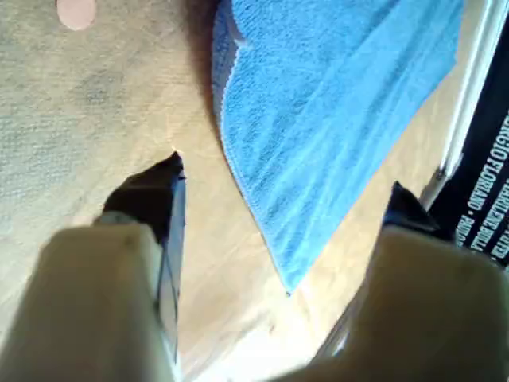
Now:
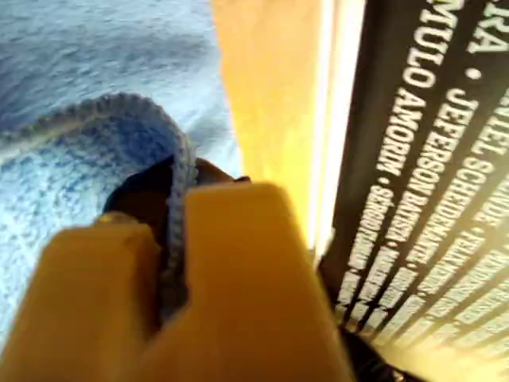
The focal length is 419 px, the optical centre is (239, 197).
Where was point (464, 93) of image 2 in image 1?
out of view
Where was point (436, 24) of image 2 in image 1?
out of view
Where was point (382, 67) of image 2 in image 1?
out of view
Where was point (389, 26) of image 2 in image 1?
out of view
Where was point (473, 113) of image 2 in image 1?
out of view
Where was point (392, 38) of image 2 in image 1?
out of view
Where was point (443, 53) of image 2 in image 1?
out of view
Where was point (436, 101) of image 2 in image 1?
out of view
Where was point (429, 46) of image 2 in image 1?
out of view
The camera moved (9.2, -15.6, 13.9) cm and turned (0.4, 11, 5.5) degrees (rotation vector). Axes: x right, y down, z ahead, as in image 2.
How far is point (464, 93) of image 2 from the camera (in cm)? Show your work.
In image 1: out of view, so can't triangulate
Estimated depth ≈ 39.1 cm
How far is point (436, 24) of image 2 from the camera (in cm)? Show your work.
In image 1: out of view, so can't triangulate
Estimated depth ≈ 34.8 cm
